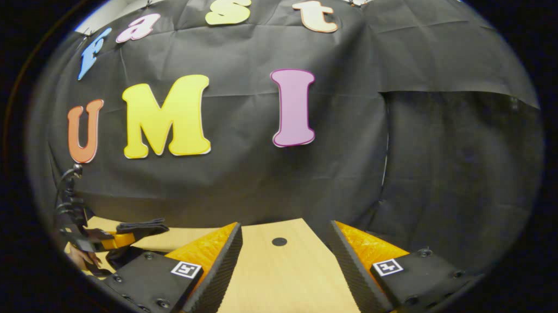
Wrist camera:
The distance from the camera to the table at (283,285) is 365 millimeters.
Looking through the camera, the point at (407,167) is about 622 millimeters away.
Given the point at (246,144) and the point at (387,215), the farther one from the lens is the point at (387,215).
